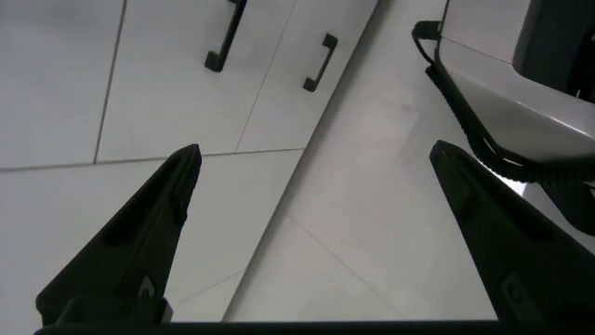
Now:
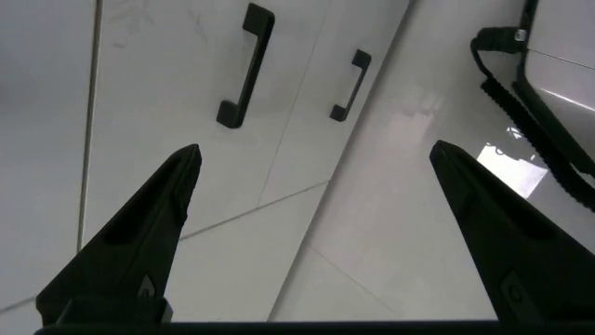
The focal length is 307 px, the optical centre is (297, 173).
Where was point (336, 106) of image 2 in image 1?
[307, 79]
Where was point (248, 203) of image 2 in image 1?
[228, 146]
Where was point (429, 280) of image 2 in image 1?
[389, 249]
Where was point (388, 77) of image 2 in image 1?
[359, 63]
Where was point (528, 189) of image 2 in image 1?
hidden
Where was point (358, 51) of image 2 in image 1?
[327, 35]
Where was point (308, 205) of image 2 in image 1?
[282, 165]
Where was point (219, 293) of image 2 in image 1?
[200, 226]
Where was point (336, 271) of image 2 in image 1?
[310, 241]
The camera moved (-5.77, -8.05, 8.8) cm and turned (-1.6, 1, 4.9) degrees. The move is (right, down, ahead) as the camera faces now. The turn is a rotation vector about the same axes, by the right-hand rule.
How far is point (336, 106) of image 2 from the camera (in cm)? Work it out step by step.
Match in image 1: (307, 79)
Lens distortion: small
Without the rotation = (307, 79) rotated by (1.6, -1, -4.9) degrees = (293, 69)
Parallax in x = 293 - 336 = -43 px
Pixels from centre = 293 - 297 = -4 px
Depth = (focal length * move right - pixels from centre * move ahead) / parallax = (307 * (-5.77) - (-4) * 8.8) / (-43) = (-1771.39 - (-35.2)) / (-43) = -1736.19 / (-43) = 40.4 cm
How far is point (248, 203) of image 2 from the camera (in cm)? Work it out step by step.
Match in image 1: (228, 146)
Lens distortion: small
Without the rotation = (228, 146) rotated by (1.6, -1, -4.9) degrees = (220, 143)
Parallax in y = 143 - 203 = -60 px
Pixels from centre = 143 - 173 = -30 px
Depth = (focal length * move down - pixels from centre * move ahead) / parallax = (307 * (-8.05) - (-30) * 8.8) / (-60) = (-2471.35 - (-264)) / (-60) = -2207.35 / (-60) = 36.8 cm
